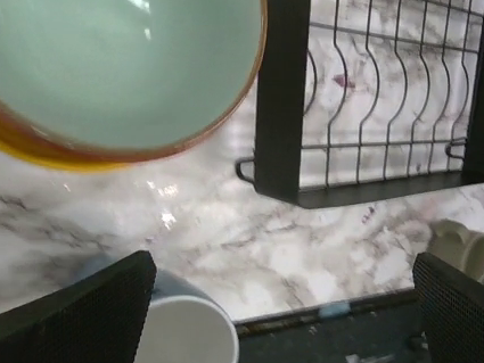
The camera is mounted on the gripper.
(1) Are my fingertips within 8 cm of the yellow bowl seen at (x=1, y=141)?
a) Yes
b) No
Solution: b
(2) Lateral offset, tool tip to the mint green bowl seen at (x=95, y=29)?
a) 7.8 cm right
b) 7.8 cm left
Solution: b
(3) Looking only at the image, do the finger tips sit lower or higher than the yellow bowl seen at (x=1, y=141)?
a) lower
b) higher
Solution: a
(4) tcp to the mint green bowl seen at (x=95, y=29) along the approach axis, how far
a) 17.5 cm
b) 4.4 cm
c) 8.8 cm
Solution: c
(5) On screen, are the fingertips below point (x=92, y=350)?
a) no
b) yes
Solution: a
